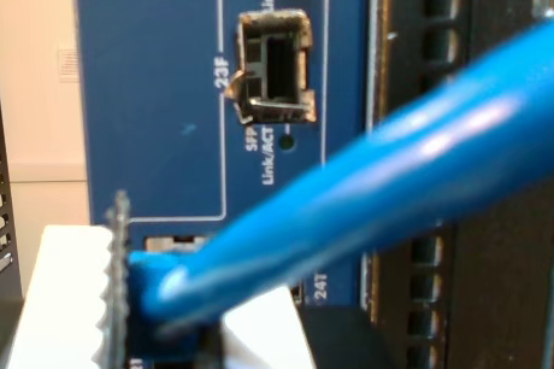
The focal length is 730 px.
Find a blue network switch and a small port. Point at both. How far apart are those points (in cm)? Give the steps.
Blue network switch: at (168, 140), depth: about 11.7 cm
Small port: at (269, 92), depth: about 11.2 cm
Difference across the image: about 1.7 cm
Depth difference = 11.7 - 11.2 = 0.5 cm
Total distance = sqrt(difference across the image^2 + depth difference^2) = sqrt(1.7^2 + 0.5^2) = 1.8 cm
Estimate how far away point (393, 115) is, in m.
0.104
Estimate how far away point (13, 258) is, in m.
0.544
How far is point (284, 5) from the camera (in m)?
0.109
